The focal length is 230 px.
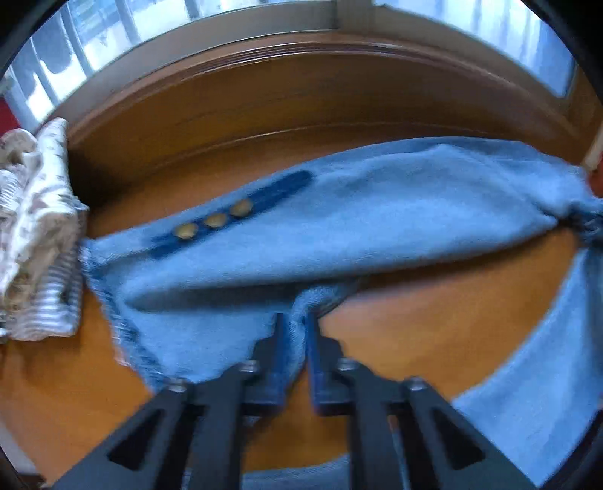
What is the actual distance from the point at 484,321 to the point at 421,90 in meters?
0.24

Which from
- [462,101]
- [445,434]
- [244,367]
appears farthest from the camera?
[462,101]

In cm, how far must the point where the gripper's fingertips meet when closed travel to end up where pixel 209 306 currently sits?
5.3

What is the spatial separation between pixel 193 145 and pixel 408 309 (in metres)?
0.24

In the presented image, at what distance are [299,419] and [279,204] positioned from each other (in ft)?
0.43

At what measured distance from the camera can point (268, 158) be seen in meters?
0.20

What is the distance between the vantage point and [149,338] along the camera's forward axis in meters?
0.12

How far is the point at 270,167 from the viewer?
0.19 metres

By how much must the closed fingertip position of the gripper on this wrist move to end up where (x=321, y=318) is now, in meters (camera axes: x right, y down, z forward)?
(0.015, 0.000, 0.004)

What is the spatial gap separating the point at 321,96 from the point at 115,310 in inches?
10.06

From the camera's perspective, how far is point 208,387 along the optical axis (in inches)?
2.75

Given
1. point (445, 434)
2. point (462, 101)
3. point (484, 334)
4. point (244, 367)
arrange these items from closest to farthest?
1. point (445, 434)
2. point (244, 367)
3. point (484, 334)
4. point (462, 101)

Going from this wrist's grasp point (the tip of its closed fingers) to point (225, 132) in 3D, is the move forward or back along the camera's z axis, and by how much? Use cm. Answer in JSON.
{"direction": "forward", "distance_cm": 6.8}

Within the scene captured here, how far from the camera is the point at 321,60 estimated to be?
15.2 cm

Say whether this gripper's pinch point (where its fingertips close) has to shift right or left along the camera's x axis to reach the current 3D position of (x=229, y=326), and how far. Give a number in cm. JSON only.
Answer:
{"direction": "left", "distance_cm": 3.9}

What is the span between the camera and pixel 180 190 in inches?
7.57

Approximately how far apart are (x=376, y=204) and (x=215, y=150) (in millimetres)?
171

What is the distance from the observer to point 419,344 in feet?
0.40

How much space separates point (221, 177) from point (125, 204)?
0.12 metres

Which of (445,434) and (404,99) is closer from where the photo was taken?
(445,434)

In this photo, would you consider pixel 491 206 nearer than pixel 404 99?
Yes

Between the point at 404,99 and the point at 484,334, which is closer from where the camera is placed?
the point at 484,334

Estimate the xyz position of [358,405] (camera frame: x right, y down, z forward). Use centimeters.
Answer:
(1.9, 4.6, 6.1)

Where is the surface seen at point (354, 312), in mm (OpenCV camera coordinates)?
(34, 31, 134)

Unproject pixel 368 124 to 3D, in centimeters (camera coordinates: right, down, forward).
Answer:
(7.8, -14.7, 21.5)

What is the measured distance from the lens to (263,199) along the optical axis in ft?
0.48

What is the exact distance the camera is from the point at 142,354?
0.12 m
